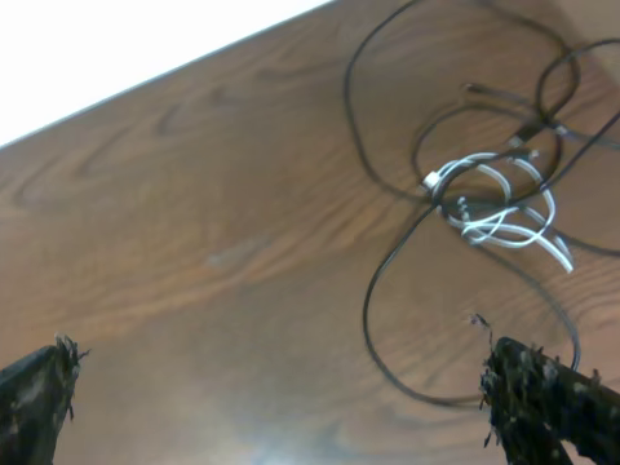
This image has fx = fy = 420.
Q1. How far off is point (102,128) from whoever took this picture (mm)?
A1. about 604 millimetres

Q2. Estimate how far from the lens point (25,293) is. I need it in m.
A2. about 0.543 metres

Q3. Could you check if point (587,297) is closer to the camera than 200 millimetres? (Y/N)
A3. N

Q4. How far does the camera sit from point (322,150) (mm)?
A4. about 559 millimetres

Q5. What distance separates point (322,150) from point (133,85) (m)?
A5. about 0.316 metres

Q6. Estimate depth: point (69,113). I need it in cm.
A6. about 61.4 centimetres

